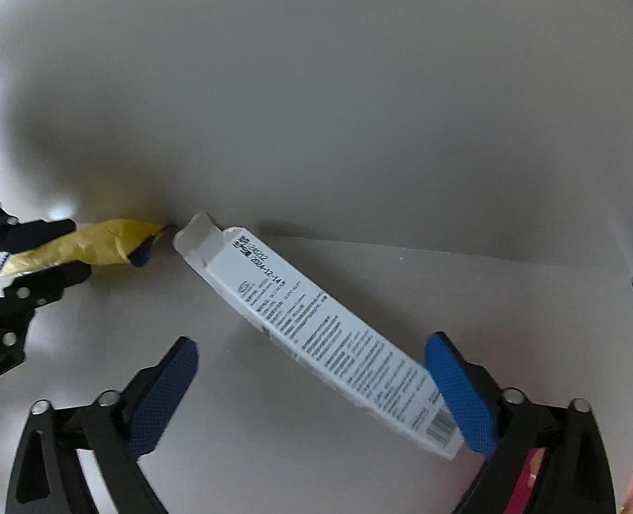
> The grey wall at (310, 110) — depth? Measure in m. Answer in JSON.
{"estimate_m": 0.090}
> How much distance separates the camera from the point at (473, 88)? Measure in m. Answer in JSON.
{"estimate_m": 0.071}
> Say which is more distant from the camera: the point at (227, 450) or the point at (461, 406). Answer in JSON.
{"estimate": "point at (227, 450)"}
> Depth reading at the wrapper at (84, 248)? Measure in m. Answer in JSON.
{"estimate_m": 0.117}
> Could you check if the long white carton at (324, 340) is closer to the camera than 0.23 meters? Answer in JSON.
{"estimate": true}
> Camera-to-point at (359, 182) range? Measure in m. Answer in JSON.
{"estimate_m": 0.123}
> Verify: the point at (147, 426) has smaller depth from the camera than the point at (103, 184). Answer in JSON.
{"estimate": true}
> Has the point at (270, 246) got more than 0.2 meters of space between it and the camera? Answer in JSON.
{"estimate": false}
